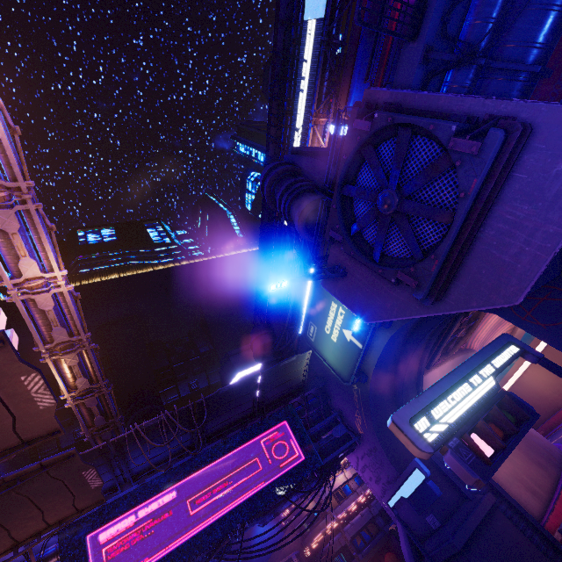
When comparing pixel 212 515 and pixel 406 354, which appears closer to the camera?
pixel 212 515

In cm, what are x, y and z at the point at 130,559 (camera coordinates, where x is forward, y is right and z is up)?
(1389, -744, -1378)

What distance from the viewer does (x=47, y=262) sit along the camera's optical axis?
15750 mm

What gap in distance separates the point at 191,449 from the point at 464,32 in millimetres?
22376

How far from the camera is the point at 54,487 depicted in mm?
9125

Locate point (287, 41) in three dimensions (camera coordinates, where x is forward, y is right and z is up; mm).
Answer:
(37000, 867, 31508)

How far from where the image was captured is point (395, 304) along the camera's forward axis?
30.8ft

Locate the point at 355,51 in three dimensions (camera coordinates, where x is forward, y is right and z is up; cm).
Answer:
(3130, 826, 2558)

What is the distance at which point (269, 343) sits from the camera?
93.1 ft

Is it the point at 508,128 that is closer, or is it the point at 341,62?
the point at 508,128

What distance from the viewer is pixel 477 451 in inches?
204

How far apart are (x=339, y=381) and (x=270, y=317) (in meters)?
11.8

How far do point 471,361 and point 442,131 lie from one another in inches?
219

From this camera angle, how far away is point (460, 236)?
256 inches

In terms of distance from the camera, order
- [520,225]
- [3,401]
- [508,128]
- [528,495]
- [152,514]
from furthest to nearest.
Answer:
[528,495]
[152,514]
[3,401]
[520,225]
[508,128]

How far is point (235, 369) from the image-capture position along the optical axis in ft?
173

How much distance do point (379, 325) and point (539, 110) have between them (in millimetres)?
12001

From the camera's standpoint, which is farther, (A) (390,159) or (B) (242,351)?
(B) (242,351)

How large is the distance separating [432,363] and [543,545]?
10.8m

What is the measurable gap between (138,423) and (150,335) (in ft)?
94.2

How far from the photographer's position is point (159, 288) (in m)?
76.6

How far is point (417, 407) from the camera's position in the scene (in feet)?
19.2

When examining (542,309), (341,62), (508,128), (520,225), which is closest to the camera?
(508,128)
